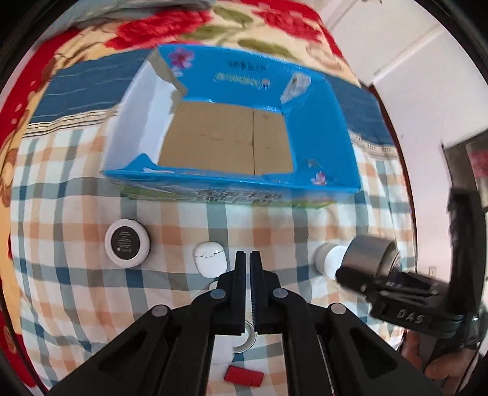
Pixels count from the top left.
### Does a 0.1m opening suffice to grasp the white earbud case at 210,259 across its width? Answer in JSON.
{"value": true}

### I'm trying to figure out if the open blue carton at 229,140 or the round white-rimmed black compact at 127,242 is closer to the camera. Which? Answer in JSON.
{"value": "round white-rimmed black compact"}

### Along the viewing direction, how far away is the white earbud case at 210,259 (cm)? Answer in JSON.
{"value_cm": 26.3}

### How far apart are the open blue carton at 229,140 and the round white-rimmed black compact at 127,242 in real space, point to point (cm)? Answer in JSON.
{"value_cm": 23.6}

